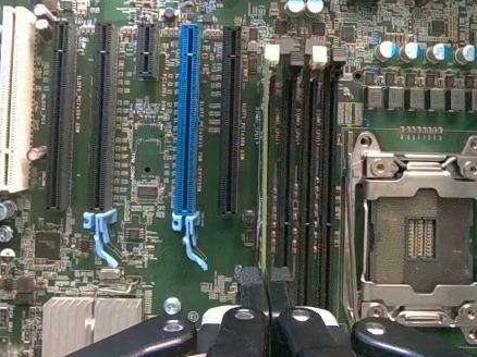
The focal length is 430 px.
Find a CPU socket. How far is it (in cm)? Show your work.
Location: (423, 231)
Opposite edges: (423, 326), (430, 154)
Apparent size = √((430 − 423)² + (326 − 154)²) = 172 px
Real size ≈ 8.4 cm
Depth = focal length × real size / apparent size = 430 × 8.4 / 172 = 21.0 cm
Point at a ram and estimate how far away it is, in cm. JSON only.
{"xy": [266, 171], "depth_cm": 21.1}
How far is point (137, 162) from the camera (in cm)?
21.2
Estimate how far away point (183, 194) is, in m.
0.204
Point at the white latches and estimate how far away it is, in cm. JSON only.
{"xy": [272, 53], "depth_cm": 19.7}
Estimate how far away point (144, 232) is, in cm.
21.0
